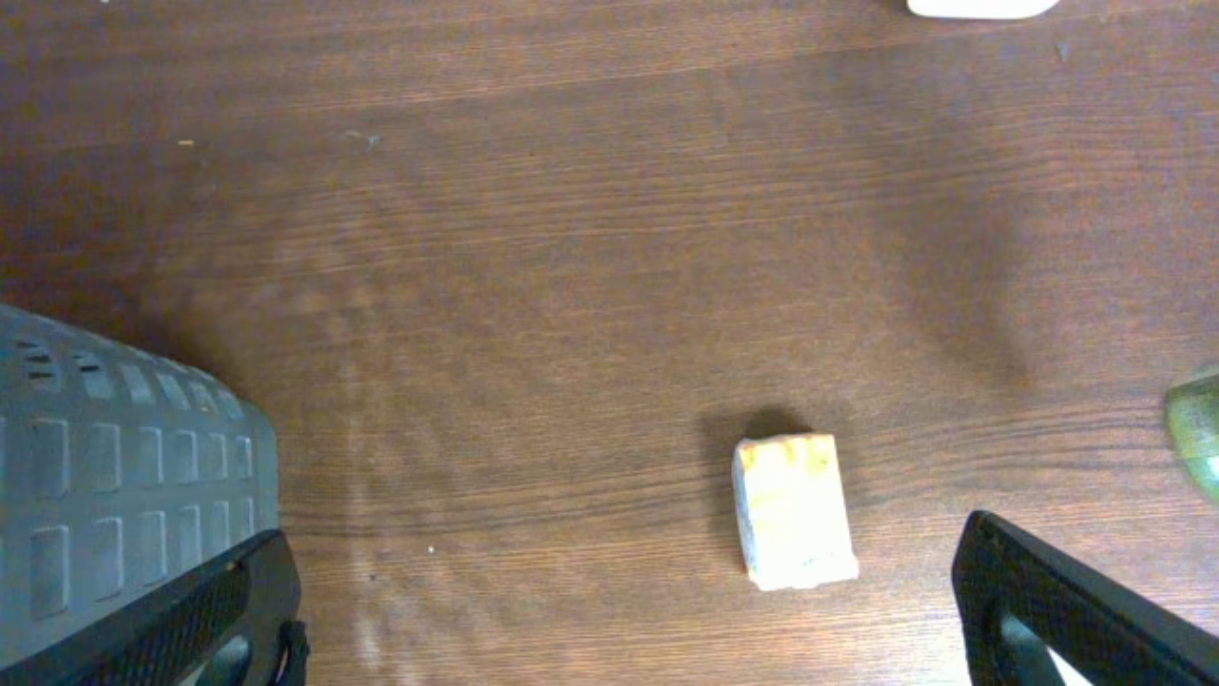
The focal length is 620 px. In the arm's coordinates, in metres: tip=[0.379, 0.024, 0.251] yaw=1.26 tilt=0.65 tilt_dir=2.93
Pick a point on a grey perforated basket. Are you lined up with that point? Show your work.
Grey perforated basket: pixel (138, 450)
Going straight down, the gripper lands at: (643, 491)
Error right in the image ≈ -0.195 m
Error up in the image ≈ 0.018 m
Image right, in the arm's axes = (cos(yaw), sin(yaw)) = (cos(1.26), sin(1.26)) = (0.306, 0.952)
Image up, in the arm's axes = (-sin(yaw), cos(yaw)) = (-0.952, 0.306)
Move = error right · image right + error up · image up = -0.195 · (0.306, 0.952) + 0.018 · (-0.952, 0.306) = (-0.077, -0.180) m
Target = tip + move = (0.379, 0.024) + (-0.077, -0.180) = (0.302, -0.156) m
Distance to move = √((-0.077)² + (-0.180)²) = 0.196 m
Lined up (within 0.02 m)? 0.196 ≥ 0.02, so no
